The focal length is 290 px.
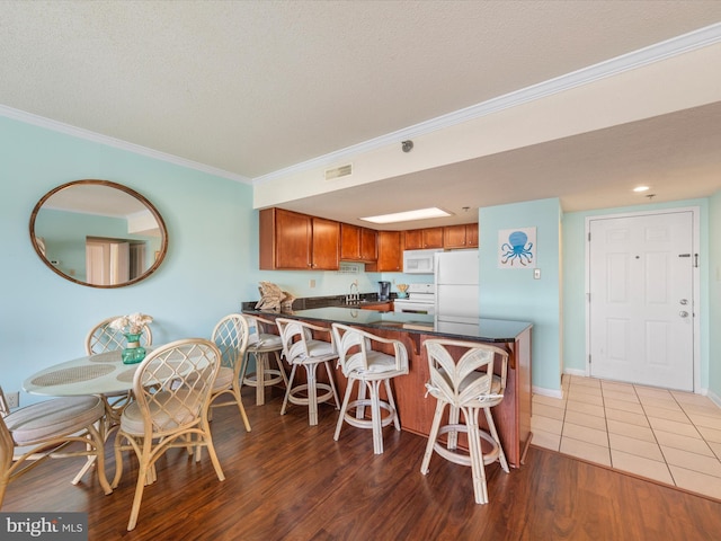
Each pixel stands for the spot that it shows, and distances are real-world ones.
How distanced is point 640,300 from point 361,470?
12.5 ft

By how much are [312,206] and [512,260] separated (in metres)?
2.41

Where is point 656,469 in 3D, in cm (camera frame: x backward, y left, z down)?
(-193, -194, 131)

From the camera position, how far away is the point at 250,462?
2018 mm

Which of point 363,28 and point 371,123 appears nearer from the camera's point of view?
point 363,28

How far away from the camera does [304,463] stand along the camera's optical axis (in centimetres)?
200

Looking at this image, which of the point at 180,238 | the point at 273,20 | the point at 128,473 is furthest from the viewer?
the point at 180,238

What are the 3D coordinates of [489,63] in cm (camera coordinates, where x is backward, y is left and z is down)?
(-159, -70, -112)

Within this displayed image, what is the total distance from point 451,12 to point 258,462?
2.79 m

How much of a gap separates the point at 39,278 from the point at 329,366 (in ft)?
7.88

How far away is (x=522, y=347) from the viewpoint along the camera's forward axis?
2.09 m

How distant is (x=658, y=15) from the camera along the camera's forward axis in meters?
1.29

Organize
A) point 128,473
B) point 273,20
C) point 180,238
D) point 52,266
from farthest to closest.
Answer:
point 180,238 → point 52,266 → point 128,473 → point 273,20

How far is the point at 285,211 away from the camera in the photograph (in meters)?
3.69

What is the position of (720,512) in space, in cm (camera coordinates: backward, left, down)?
(-157, -193, 130)

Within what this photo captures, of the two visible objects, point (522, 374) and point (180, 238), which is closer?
point (522, 374)

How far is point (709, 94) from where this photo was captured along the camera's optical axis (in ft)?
4.58

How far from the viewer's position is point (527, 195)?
3.00 m

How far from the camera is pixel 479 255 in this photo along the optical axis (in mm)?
3598

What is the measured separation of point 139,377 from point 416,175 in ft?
7.39

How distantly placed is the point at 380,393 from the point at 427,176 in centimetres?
194

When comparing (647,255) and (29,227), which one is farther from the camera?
(647,255)

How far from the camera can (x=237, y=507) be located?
1.63 m
